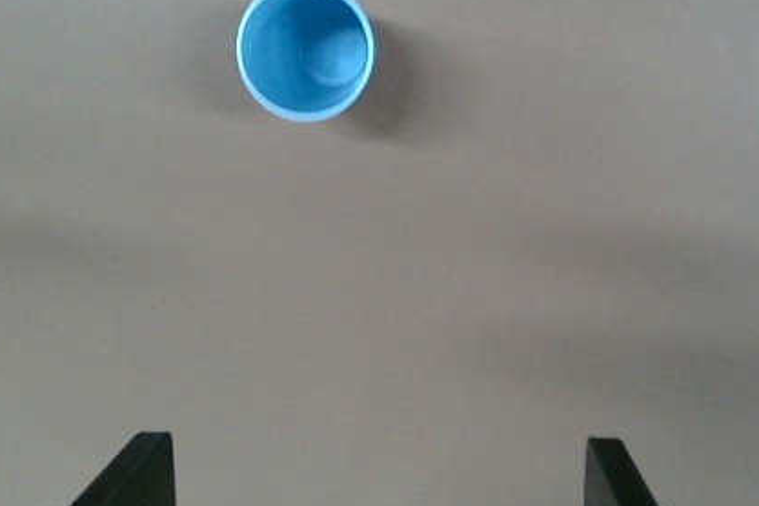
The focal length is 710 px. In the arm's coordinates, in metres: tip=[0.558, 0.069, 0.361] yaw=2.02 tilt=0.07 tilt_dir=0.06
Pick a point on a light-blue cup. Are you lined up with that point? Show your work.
Light-blue cup: pixel (304, 33)
Spot straight below the gripper: (425, 190)
Gap right in the image ≈ -0.081 m
Gap up in the image ≈ 0.113 m
Image right, in the arm's axes = (cos(yaw), sin(yaw)) = (cos(2.02), sin(2.02)) = (-0.434, 0.901)
Image up, in the arm's axes = (-sin(yaw), cos(yaw)) = (-0.901, -0.434)
Move = gap right × image right + gap up × image up = -0.081 × (-0.434, 0.901) + 0.113 × (-0.901, -0.434) = (-0.067, -0.122) m
New position = tip + move = (0.558, 0.069) + (-0.067, -0.122) = (0.491, -0.053) m
Distance to move = √((-0.067)² + (-0.122)²) = 0.139 m
Lined up (within 0.02 m)? 0.139 ≥ 0.02, so no
